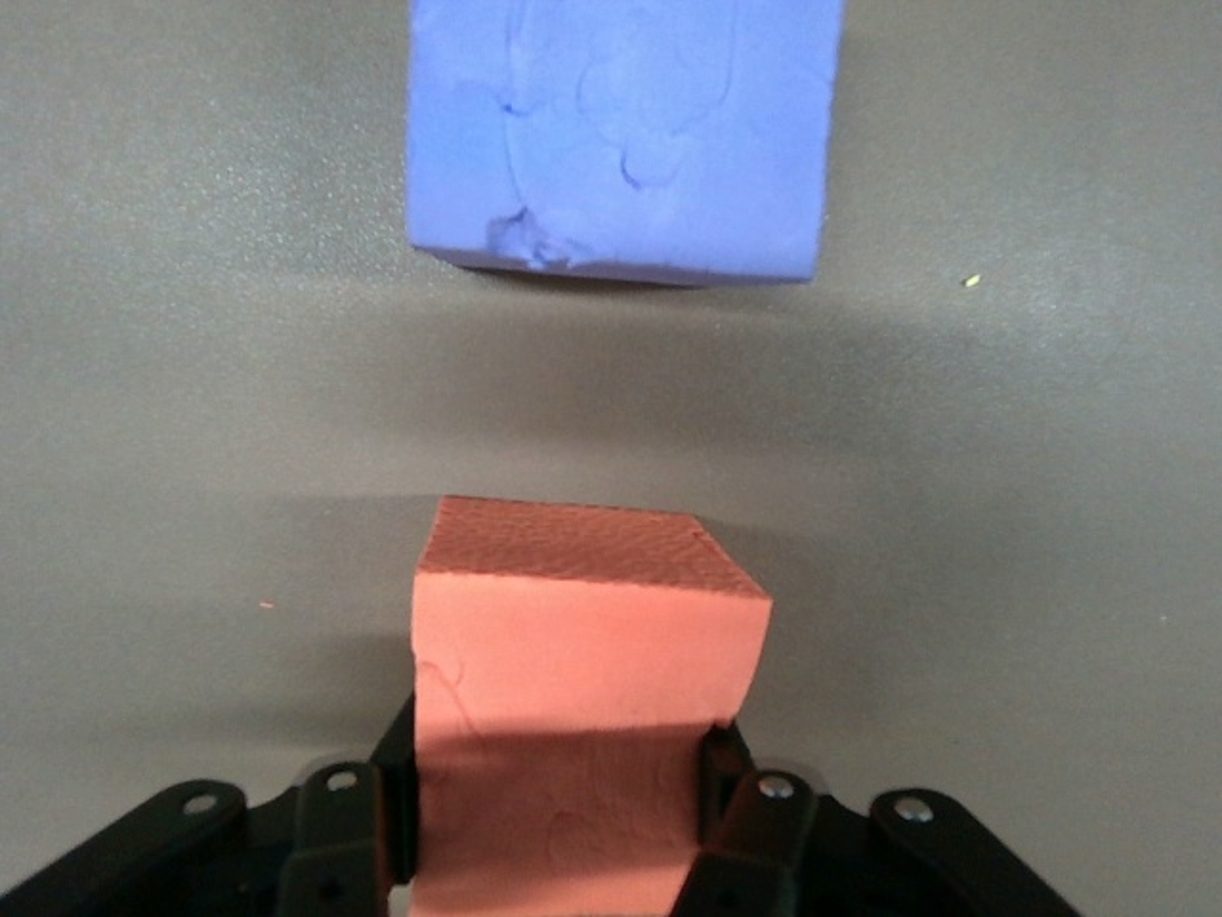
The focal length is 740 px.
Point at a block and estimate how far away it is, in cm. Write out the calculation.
Position in the image: (608, 138)
Endpoints: (409, 142), (827, 142)
Size in pixels = 827 - 409 = 418 px
Real size ≈ 6.0 cm
Distance = focal length × real size / size in pixels = 740 × 6.0 / 418 = 10.6 cm
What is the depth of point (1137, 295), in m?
0.179
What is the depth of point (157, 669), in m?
0.172
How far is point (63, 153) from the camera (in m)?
0.147
